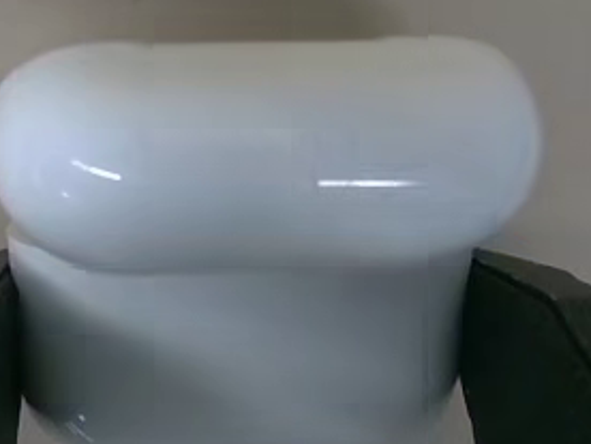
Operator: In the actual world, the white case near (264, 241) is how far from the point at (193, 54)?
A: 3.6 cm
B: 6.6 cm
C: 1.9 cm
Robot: C
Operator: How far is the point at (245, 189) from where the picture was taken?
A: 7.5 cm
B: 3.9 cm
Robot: A
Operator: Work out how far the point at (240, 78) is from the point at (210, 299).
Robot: 2.2 cm
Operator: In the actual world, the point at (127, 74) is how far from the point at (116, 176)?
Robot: 1.0 cm
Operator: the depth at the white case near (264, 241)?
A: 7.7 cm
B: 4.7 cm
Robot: A
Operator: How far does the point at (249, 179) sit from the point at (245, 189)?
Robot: 0.1 cm
